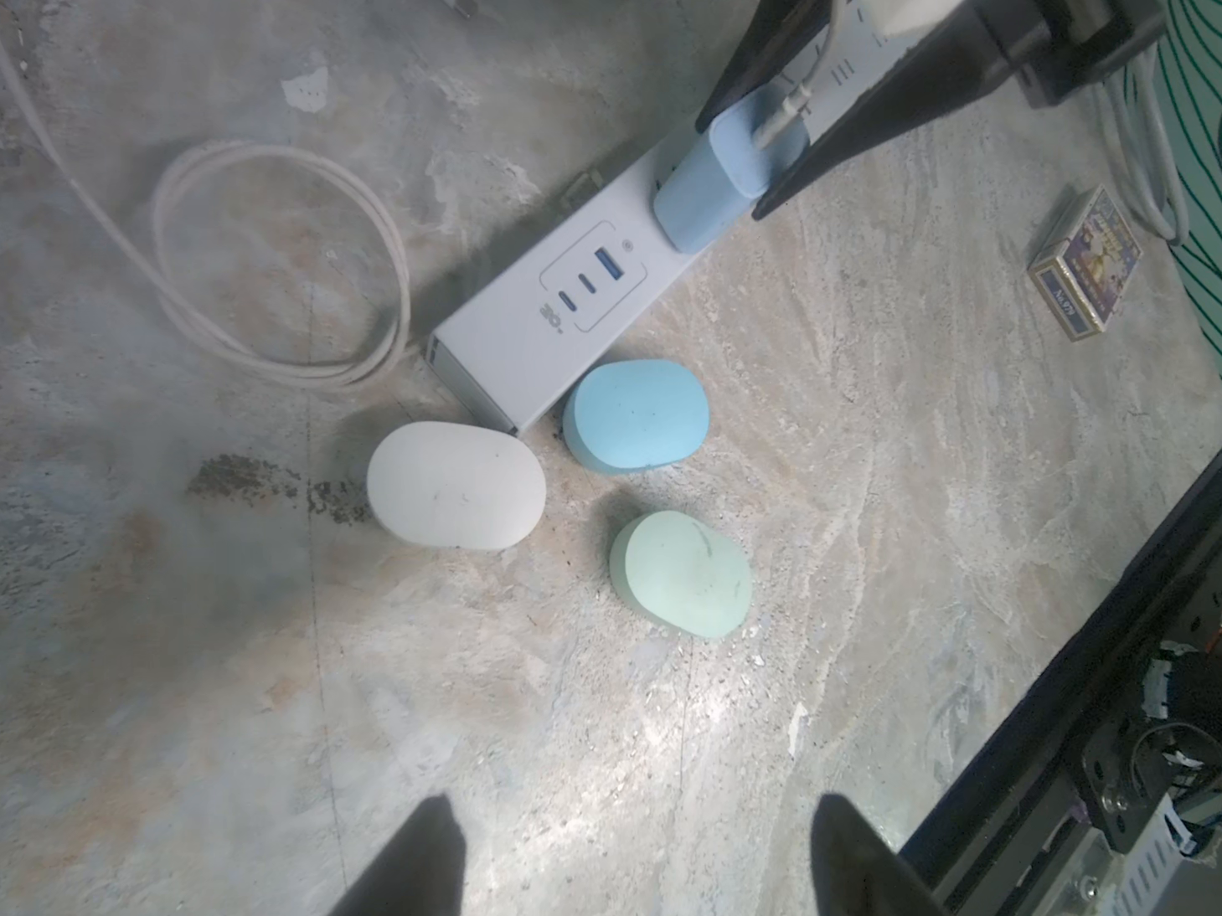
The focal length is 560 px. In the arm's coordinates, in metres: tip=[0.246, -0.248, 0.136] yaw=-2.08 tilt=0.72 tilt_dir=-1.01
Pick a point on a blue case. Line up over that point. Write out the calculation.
Blue case: pixel (639, 405)
Spot straight below the gripper: (498, 689)
Gap right in the image ≈ 0.046 m
Gap up in the image ≈ 0.101 m
Image right, in the arm's axes = (cos(yaw), sin(yaw)) = (cos(-2.08), sin(-2.08)) = (-0.487, -0.873)
Image up, in the arm's axes = (-sin(yaw), cos(yaw)) = (0.873, -0.487)
Move = gap right × image right + gap up × image up = 0.046 × (-0.487, -0.873) + 0.101 × (0.873, -0.487) = (0.066, -0.089) m
New position = tip + move = (0.246, -0.248) + (0.066, -0.089) = (0.312, -0.337) m
Distance to move = √(0.066² + (-0.089)²) = 0.111 m
Lined up before moving (within 0.02 m)? 0.111 ≥ 0.02, so no
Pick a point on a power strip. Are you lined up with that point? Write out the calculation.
Power strip: pixel (538, 325)
Spot straight below the gripper: (498, 689)
Gap right in the image ≈ 0.004 m
Gap up in the image ≈ 0.122 m
Image right, in the arm's axes = (cos(yaw), sin(yaw)) = (cos(-2.08), sin(-2.08)) = (-0.487, -0.873)
Image up, in the arm's axes = (-sin(yaw), cos(yaw)) = (0.873, -0.487)
Move = gap right × image right + gap up × image up = 0.004 × (-0.487, -0.873) + 0.122 × (0.873, -0.487) = (0.105, -0.063) m
New position = tip + move = (0.246, -0.248) + (0.105, -0.063) = (0.351, -0.311) m
Distance to move = √(0.105² + (-0.063)²) = 0.122 m
Lined up (within 0.02 m)? 0.122 ≥ 0.02, so no
